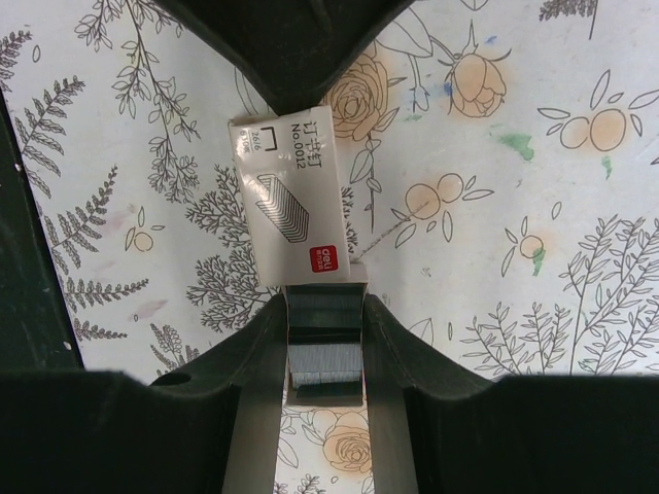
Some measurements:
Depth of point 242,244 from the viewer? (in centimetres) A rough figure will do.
Approximately 15 centimetres
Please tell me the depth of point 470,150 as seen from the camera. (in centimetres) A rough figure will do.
Approximately 13 centimetres
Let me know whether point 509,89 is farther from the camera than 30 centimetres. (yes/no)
No
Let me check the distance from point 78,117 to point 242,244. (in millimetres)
Approximately 69 millimetres
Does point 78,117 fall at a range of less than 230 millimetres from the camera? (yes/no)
Yes
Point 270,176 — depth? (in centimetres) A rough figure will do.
Approximately 12 centimetres
